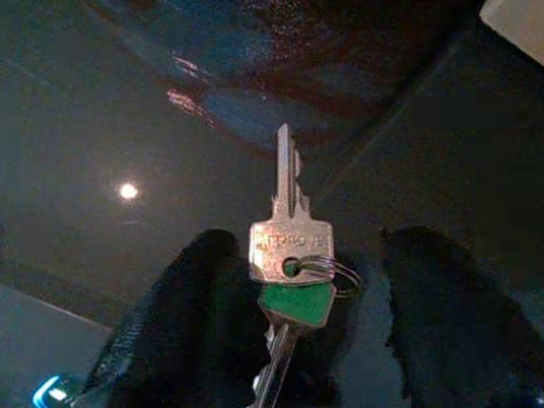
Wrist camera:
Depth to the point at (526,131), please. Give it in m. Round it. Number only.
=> 0.15
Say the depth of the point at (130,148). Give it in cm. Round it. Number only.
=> 15
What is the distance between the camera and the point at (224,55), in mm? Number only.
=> 162
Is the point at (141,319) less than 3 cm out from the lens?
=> no
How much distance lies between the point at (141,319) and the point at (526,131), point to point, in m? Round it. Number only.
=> 0.15
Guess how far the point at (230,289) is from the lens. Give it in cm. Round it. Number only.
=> 9
